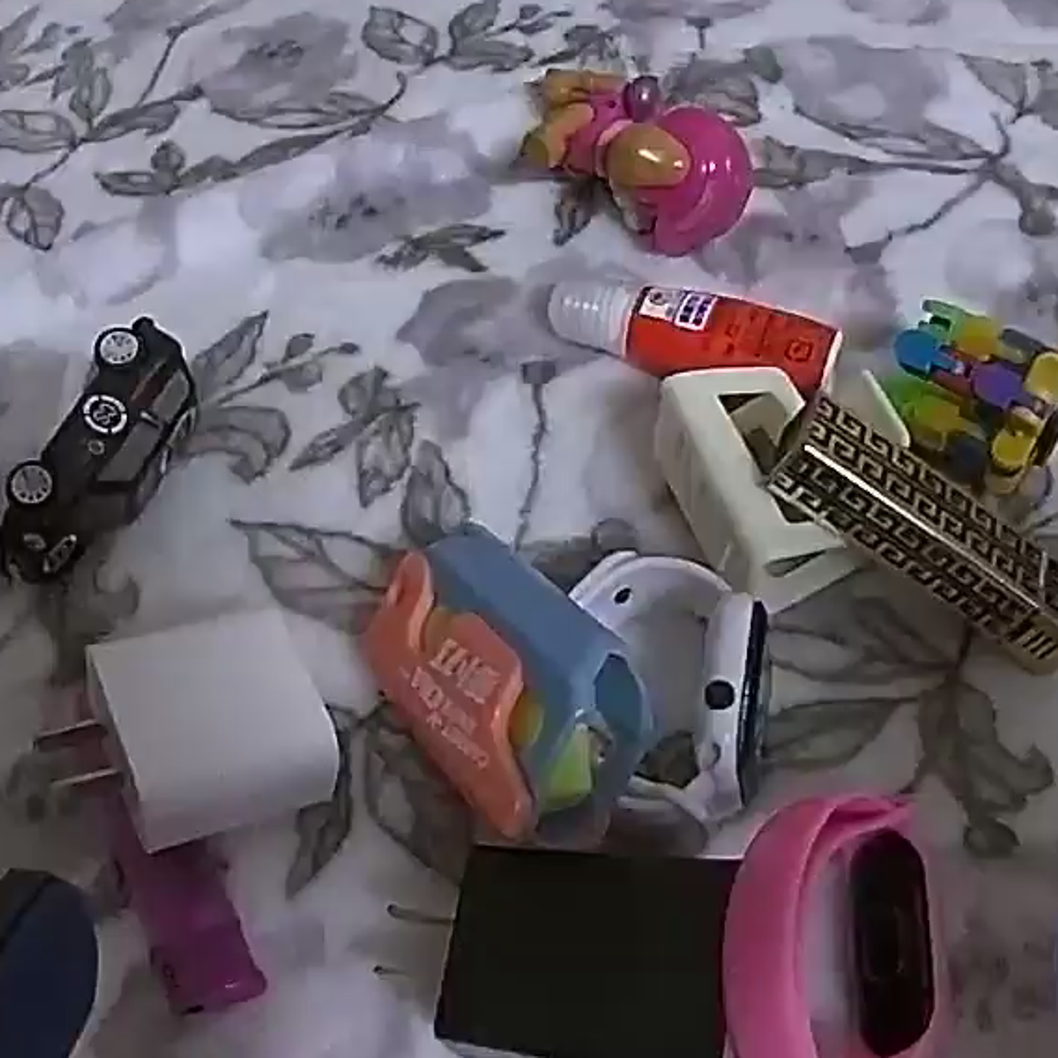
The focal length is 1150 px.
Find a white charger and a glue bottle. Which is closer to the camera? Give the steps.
White charger: at (202, 738), depth ≈ 21.0 cm
Glue bottle: at (695, 330), depth ≈ 27.9 cm
Comparison: 21.0 < 27.9
Closer to the camera: white charger
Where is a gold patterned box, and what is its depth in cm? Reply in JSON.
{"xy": [928, 528], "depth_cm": 22.8}
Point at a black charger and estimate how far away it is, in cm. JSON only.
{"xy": [591, 971], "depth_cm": 18.8}
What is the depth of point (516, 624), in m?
0.21
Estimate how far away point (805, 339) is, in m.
0.27
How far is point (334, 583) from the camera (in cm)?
26.4
